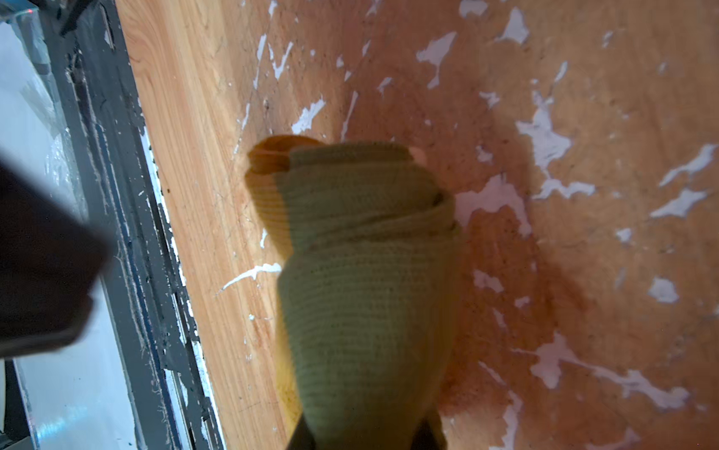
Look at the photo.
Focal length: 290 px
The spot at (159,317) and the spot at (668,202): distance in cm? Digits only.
28.3
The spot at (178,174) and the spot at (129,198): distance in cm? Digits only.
7.6
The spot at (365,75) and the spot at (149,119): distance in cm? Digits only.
16.1
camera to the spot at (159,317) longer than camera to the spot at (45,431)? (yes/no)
No
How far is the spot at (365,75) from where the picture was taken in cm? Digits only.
11.3
